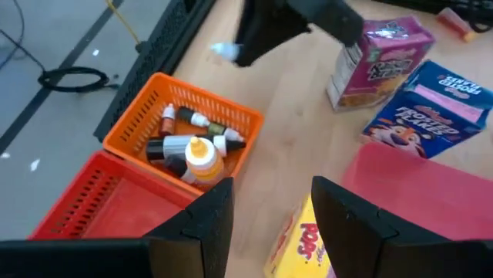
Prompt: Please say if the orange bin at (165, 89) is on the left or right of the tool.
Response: Should be left.

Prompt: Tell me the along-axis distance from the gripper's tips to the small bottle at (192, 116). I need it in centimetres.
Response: I'd say 22.5 cm.

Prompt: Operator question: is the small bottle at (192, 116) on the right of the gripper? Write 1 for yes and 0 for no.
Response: 0

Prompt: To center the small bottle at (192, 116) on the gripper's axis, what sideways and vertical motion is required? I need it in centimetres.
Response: To center the small bottle at (192, 116) on the tool axis, the gripper moves 8.5 cm to the left and 2.7 cm down.

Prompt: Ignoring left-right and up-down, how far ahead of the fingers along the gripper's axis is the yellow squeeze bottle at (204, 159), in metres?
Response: 0.108 m more.

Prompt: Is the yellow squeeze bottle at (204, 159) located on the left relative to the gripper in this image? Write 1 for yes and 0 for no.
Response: 1

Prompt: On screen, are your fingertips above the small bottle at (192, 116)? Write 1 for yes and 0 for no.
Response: 0.

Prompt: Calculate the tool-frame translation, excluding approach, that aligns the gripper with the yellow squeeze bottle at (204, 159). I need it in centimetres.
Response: The gripper should go 5.0 cm to the left and 3.6 cm down.

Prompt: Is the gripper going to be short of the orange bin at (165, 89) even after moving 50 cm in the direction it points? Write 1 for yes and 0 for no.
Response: 0

